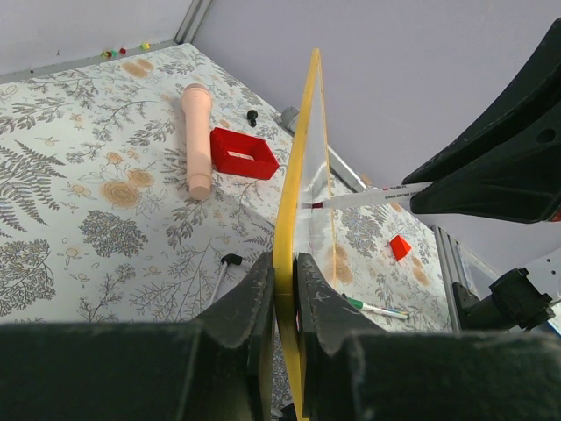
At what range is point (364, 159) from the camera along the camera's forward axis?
88.2 centimetres

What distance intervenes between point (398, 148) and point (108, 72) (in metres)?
0.60

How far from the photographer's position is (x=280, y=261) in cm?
12.5

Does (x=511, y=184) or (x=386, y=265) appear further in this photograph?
(x=386, y=265)

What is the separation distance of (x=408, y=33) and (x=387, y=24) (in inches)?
1.78

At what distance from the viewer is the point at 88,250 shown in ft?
1.13

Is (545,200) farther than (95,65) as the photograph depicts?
No

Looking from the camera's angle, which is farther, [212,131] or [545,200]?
[212,131]

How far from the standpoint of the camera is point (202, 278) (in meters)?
0.40

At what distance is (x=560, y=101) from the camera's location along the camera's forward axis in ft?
0.60

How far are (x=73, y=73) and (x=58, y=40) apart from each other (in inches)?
1.82

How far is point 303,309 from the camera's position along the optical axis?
9.0 cm

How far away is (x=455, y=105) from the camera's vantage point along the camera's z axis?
0.78 meters

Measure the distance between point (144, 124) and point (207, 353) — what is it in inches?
21.11

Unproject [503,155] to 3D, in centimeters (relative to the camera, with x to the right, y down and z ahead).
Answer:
(12.0, -2.9, 19.8)

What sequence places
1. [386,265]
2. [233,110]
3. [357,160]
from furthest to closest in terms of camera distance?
[357,160] → [233,110] → [386,265]

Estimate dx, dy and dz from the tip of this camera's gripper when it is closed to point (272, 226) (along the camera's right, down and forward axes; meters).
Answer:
(-0.013, 0.003, 0.382)

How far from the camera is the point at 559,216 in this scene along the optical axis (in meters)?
0.22

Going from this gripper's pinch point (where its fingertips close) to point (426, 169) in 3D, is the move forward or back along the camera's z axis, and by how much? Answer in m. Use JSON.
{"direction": "forward", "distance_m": 0.079}

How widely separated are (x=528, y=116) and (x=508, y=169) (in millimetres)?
31

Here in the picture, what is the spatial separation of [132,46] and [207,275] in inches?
19.79

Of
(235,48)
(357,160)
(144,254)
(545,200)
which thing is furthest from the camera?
(357,160)

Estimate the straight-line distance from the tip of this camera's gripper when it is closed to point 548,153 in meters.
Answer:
0.16

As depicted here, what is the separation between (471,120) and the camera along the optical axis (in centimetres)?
78.3

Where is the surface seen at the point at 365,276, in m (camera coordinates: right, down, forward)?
(0.131, 0.103, 0.579)

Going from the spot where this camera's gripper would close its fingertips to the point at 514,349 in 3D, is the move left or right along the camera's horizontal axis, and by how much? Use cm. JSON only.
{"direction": "right", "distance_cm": 1.9}

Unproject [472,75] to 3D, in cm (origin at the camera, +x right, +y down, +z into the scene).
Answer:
(38.8, -27.1, 74.7)
